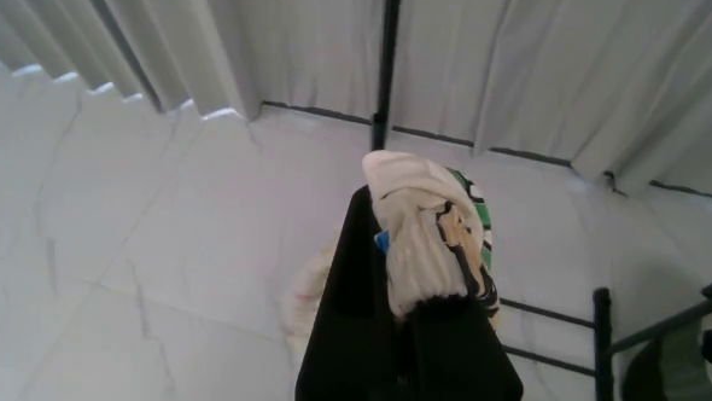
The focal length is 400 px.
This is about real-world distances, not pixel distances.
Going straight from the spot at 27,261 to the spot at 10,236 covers 13.6 cm.
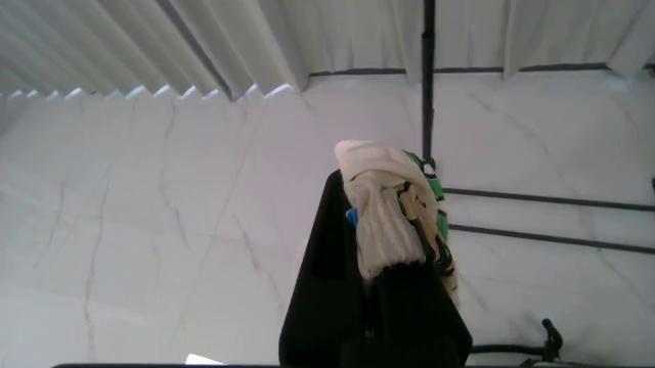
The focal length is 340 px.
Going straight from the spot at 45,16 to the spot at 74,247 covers 114.1 cm.
